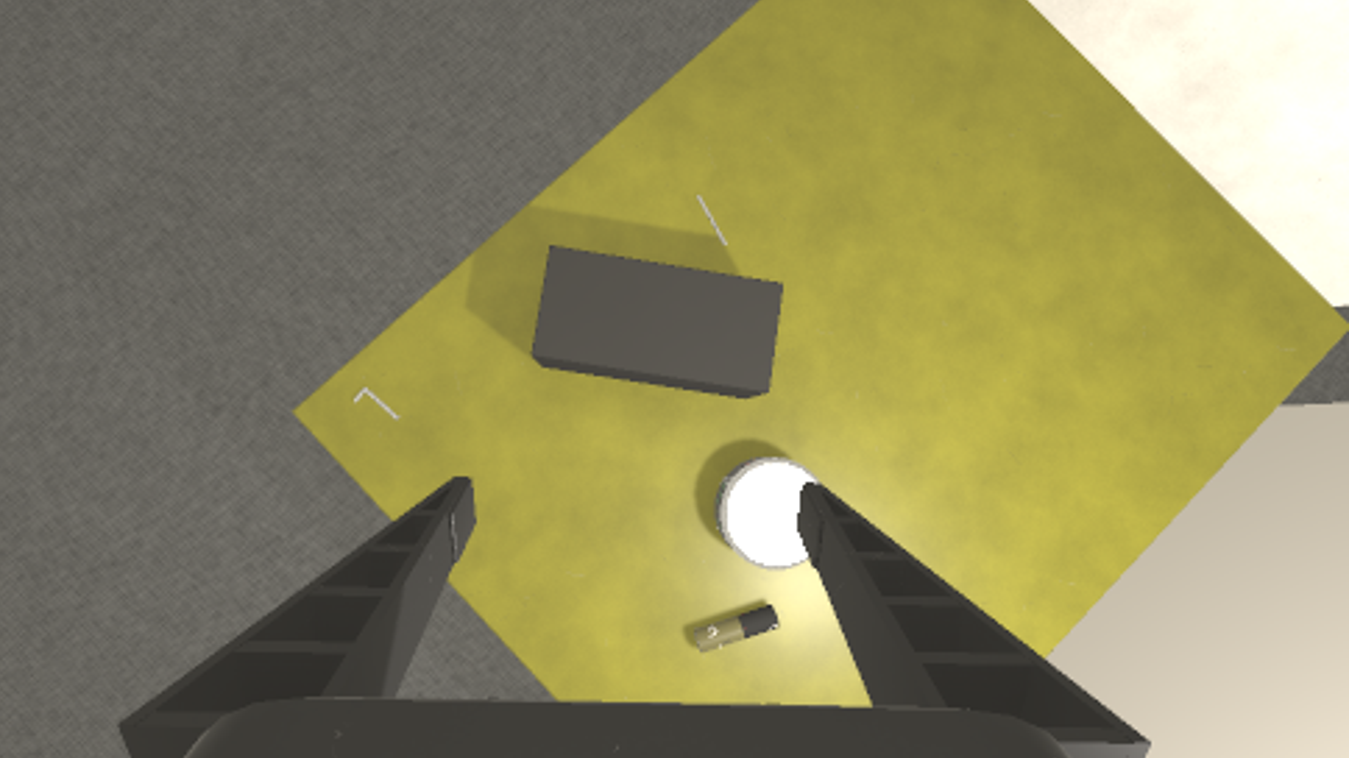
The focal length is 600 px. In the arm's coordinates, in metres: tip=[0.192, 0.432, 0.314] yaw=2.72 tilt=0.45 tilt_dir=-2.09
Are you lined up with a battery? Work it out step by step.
Battery: pixel (737, 628)
Going straight down, the gripper lands at: (617, 459)
Gap right in the image ≈ 0.096 m
Gap up in the image ≈ -0.128 m
Image right, in the arm's axes = (cos(yaw), sin(yaw)) = (cos(2.72), sin(2.72)) = (-0.912, 0.409)
Image up, in the arm's axes = (-sin(yaw), cos(yaw)) = (-0.409, -0.912)
Move = gap right × image right + gap up × image up = 0.096 × (-0.912, 0.409) + (-0.128) × (-0.409, -0.912) = (-0.035, 0.156) m
Target = tip + move = (0.192, 0.432) + (-0.035, 0.156) = (0.157, 0.588) m
Distance to move = √((-0.035)² + 0.156²) = 0.160 m
Lined up (within 0.02 m)? 0.160 ≥ 0.02, so no
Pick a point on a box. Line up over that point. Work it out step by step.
Box: pixel (656, 324)
Going straight down, the gripper lands at: (617, 459)
Gap right in the image ≈ 0.024 m
Gap up in the image ≈ 0.097 m
Image right, in the arm's axes = (cos(yaw), sin(yaw)) = (cos(2.72), sin(2.72)) = (-0.912, 0.409)
Image up, in the arm's axes = (-sin(yaw), cos(yaw)) = (-0.409, -0.912)
Move = gap right × image right + gap up × image up = 0.024 × (-0.912, 0.409) + 0.097 × (-0.409, -0.912) = (-0.062, -0.079) m
Target = tip + move = (0.192, 0.432) + (-0.062, -0.079) = (0.130, 0.353) m
Distance to move = √((-0.062)² + (-0.079)²) = 0.100 m
Lined up already (within 0.02 m)? 0.100 ≥ 0.02, so no
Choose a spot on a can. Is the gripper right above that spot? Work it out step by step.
Can: pixel (762, 511)
Going straight down, the gripper lands at: (617, 459)
Gap right in the image ≈ 0.110 m
Gap up in the image ≈ -0.036 m
Image right, in the arm's axes = (cos(yaw), sin(yaw)) = (cos(2.72), sin(2.72)) = (-0.912, 0.409)
Image up, in the arm's axes = (-sin(yaw), cos(yaw)) = (-0.409, -0.912)
Move = gap right × image right + gap up × image up = 0.110 × (-0.912, 0.409) + (-0.036) × (-0.409, -0.912) = (-0.086, 0.078) m
Target = tip + move = (0.192, 0.432) + (-0.086, 0.078) = (0.106, 0.510) m
Distance to move = √((-0.086)² + 0.078²) = 0.116 m
Lined up (within 0.02 m)? 0.116 ≥ 0.02, so no
